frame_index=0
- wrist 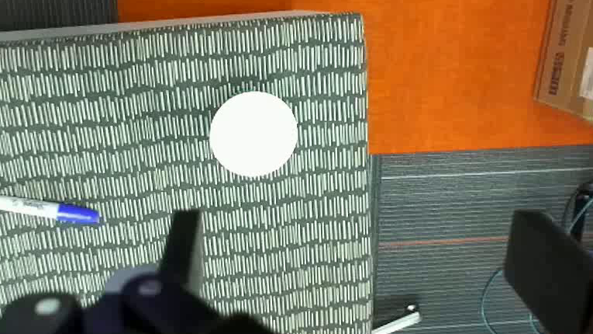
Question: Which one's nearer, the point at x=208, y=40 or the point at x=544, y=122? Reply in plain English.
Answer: In the depth comparison of the point at x=208, y=40 and the point at x=544, y=122, the closer one is the point at x=208, y=40.

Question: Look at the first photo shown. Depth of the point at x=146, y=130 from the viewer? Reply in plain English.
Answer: The image puts the point at x=146, y=130 at a depth of 73 centimeters.

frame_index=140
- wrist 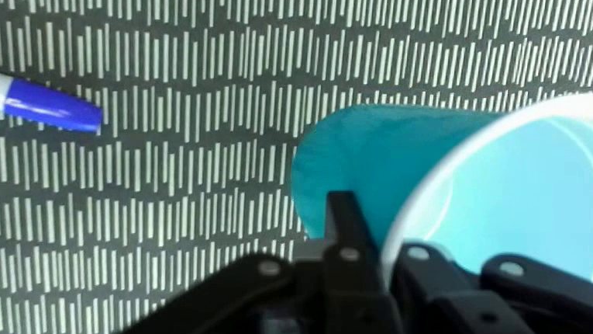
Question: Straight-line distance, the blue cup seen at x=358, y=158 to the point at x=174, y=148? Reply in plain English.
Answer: The actual distance between the blue cup seen at x=358, y=158 and the point at x=174, y=148 is close to 19 centimeters.

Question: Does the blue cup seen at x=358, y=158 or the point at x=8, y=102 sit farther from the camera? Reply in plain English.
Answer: Of the blue cup seen at x=358, y=158 and the point at x=8, y=102, the one with the larger depth is the point at x=8, y=102.

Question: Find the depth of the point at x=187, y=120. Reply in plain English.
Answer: In this image, the depth of the point at x=187, y=120 is roughly 34 centimeters.

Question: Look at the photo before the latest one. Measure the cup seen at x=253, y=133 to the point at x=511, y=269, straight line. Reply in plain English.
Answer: The 3D distance between the cup seen at x=253, y=133 and the point at x=511, y=269 comes to 50 centimeters.

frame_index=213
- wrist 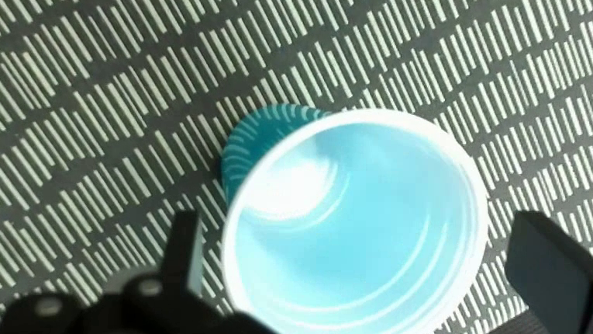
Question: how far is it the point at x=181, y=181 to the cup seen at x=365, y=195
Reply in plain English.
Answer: The direct distance between the point at x=181, y=181 and the cup seen at x=365, y=195 works out to 9 centimeters.

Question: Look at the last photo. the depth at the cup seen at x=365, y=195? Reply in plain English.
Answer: Measured from the camera, the cup seen at x=365, y=195 is 29 centimeters away.

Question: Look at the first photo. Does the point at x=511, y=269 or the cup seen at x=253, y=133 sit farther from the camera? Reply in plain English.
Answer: Of the point at x=511, y=269 and the cup seen at x=253, y=133, the camera is farther from the cup seen at x=253, y=133.

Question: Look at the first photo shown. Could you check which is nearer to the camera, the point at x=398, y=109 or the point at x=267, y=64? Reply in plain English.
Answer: Checking the point at x=398, y=109 against the point at x=267, y=64, the one with less depth is the point at x=267, y=64.

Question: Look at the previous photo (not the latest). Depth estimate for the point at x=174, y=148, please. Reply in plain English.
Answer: Looking through the camera, the point at x=174, y=148 is about 34 centimeters away.

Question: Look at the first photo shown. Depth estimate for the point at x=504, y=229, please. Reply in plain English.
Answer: The point at x=504, y=229 lies at roughly 165 centimeters from the camera.

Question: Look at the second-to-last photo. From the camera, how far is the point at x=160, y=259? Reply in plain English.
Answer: The range from the camera to the point at x=160, y=259 is 37 centimeters.

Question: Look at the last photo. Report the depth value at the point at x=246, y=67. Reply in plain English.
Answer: The point at x=246, y=67 appears at a camera distance of 28 centimeters.

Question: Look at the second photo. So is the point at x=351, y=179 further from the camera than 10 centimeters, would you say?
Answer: Yes

